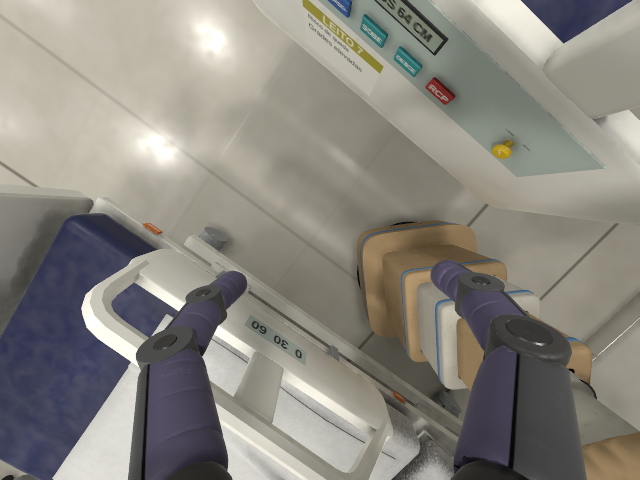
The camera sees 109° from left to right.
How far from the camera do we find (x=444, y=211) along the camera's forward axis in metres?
1.177

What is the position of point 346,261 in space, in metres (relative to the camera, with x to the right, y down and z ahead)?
(0.142, 0.115, 1.230)

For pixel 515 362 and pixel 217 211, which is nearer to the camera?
pixel 515 362

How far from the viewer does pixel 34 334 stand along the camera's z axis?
0.628 meters

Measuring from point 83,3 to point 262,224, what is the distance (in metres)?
1.231

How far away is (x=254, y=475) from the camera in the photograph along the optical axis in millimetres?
707

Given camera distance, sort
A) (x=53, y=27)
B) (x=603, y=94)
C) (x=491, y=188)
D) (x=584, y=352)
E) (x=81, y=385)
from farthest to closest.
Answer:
(x=53, y=27), (x=81, y=385), (x=491, y=188), (x=584, y=352), (x=603, y=94)

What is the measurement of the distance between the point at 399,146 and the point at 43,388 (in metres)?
1.542

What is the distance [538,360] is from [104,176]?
5.305 feet

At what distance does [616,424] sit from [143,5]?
1.917 meters

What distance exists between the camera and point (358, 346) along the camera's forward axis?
1.325m

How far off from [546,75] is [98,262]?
92.9cm

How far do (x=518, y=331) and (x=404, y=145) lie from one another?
1.207m

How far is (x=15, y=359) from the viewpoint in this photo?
0.643 m

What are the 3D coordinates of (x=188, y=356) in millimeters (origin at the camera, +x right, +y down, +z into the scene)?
(-43, 38, 76)

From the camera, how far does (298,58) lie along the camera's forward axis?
1.051 m

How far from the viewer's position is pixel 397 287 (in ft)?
2.732

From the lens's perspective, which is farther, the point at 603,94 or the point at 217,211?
the point at 217,211

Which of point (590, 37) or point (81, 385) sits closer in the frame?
point (590, 37)

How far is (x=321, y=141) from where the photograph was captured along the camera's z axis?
3.666 feet

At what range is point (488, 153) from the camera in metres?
0.468

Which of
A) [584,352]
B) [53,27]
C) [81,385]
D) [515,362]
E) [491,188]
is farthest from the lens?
[53,27]

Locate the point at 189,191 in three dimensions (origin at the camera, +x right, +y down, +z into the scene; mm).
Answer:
(-661, -246, 1166)
